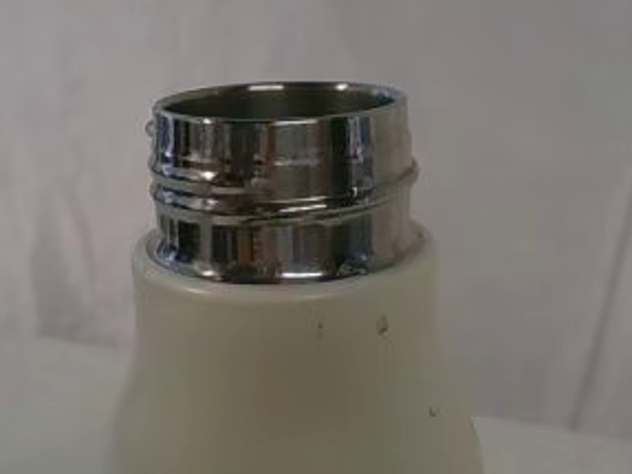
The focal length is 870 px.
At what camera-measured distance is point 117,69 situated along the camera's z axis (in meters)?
0.62

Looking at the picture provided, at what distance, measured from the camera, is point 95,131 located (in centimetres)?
64.3

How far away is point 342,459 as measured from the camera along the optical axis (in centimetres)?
12.5

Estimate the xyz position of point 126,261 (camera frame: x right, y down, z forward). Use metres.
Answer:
(-0.146, 0.019, 0.660)

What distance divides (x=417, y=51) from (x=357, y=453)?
435 mm

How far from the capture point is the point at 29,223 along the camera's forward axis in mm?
689

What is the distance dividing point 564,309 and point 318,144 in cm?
44.1

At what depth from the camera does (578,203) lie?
1.690 ft

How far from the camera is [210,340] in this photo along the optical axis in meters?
0.12

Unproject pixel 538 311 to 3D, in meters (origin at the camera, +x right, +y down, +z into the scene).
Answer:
(0.135, 0.047, 0.538)

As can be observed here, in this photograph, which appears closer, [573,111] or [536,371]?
[573,111]

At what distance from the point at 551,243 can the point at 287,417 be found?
0.43m

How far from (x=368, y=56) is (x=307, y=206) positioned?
1.443ft

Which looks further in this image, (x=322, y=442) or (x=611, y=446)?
(x=611, y=446)

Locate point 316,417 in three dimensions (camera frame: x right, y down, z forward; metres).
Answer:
(0.000, 0.026, 0.123)

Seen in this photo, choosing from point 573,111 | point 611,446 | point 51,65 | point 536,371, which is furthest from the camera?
point 51,65

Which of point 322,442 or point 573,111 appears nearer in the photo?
point 322,442

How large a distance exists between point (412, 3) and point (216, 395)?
1.448ft

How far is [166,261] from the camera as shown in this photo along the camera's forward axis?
130mm

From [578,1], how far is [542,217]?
0.395ft

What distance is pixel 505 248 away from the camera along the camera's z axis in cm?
53.8

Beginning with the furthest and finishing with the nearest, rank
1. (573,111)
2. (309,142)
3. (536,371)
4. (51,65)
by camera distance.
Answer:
(51,65)
(536,371)
(573,111)
(309,142)

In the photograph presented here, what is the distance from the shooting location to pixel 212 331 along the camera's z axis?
0.12 meters
